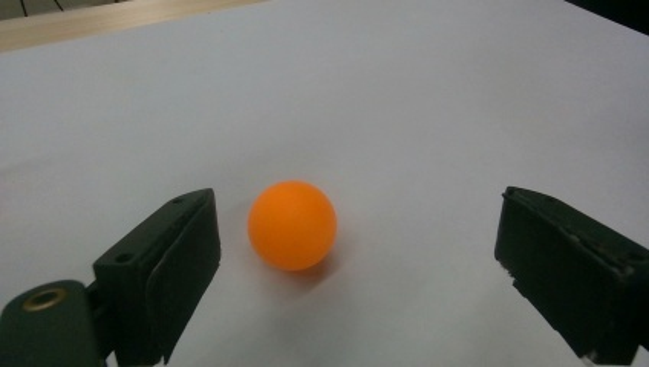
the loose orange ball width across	38 millimeters
